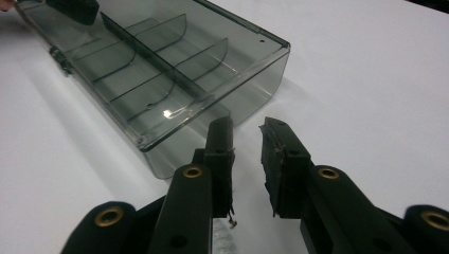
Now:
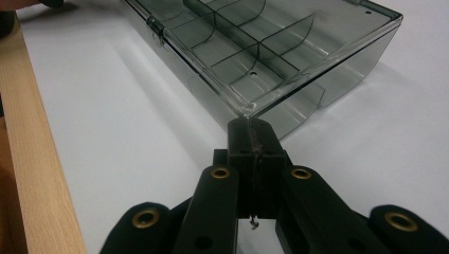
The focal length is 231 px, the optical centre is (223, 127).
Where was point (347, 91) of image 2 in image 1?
[259, 108]
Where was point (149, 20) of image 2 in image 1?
[53, 51]
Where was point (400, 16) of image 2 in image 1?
[288, 44]
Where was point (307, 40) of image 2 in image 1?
[224, 62]
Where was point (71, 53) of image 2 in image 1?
out of view
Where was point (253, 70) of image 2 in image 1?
[172, 93]
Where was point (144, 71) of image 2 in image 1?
[60, 98]
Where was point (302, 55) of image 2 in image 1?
[220, 76]
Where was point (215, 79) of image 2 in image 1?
[116, 111]
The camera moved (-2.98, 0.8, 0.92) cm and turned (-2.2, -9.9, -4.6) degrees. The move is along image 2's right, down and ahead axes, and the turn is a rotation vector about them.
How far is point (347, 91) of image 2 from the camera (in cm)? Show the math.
In image 1: (259, 108)
Lens distortion: small
Corrected for the turn = (259, 108) rotated by (2.2, 9.9, 4.6) degrees = (304, 103)
Disparity in x = 304 − 347 = -43 px
Pixels from centre = 304 − 223 = 81 px
Depth = (focal length × move right − pixels from centre × move ahead) ÷ disparity = (231 × (-2.98) − 81 × 0.92) ÷ (-43) = (-688.38 − 74.52) ÷ (-43) = -762.9 ÷ (-43) = 17.7 cm
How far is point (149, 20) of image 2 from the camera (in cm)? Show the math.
In image 1: (53, 51)
Lens distortion: small
Corrected for the turn = (53, 51) rotated by (2.2, 9.9, 4.6) degrees = (112, 38)
Disparity in x = 112 − 149 = -37 px
Pixels from centre = 112 − 223 = -111 px
Depth = (focal length × move right − pixels from centre × move ahead) ÷ disparity = (231 × (-2.98) − (-111) × 0.92) ÷ (-37) = (-688.38 − (-102.12)) ÷ (-37) = -586.26 ÷ (-37) = 15.8 cm
